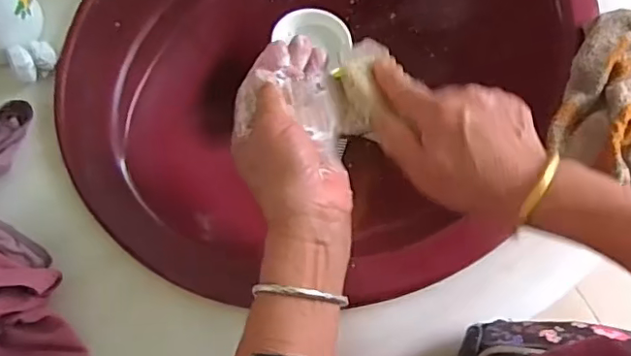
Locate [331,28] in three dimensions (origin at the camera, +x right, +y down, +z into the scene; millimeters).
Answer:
(17, -154, 580)

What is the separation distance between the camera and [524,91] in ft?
2.039

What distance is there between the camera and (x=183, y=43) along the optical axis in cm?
56.5

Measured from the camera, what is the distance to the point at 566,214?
32.4cm

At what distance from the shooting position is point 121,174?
0.498 m

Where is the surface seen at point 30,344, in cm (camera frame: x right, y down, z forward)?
(-22.7, 13.3, 44.0)

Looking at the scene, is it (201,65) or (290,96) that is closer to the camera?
(290,96)

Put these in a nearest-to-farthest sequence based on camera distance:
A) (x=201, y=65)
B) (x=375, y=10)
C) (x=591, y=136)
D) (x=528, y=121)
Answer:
(x=528, y=121) → (x=591, y=136) → (x=201, y=65) → (x=375, y=10)

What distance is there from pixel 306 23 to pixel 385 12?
0.124 m

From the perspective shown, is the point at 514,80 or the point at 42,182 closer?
the point at 42,182

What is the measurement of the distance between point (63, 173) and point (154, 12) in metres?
0.179

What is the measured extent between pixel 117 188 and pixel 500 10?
43.4 cm

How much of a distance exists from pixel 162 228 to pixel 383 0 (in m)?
0.371

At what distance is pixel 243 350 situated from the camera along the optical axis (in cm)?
34.5

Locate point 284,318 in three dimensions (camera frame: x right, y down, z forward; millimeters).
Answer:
(-19, 85, 338)

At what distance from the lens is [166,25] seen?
0.555m

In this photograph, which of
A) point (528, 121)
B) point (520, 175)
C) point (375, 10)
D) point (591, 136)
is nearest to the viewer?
point (520, 175)

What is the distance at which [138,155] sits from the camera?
0.511 meters

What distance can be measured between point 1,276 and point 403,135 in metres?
0.322

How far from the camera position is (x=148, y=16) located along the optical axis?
54.8 cm

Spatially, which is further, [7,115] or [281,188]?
[7,115]

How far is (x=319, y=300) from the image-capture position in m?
0.352

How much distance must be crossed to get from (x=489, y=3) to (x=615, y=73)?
0.173 m
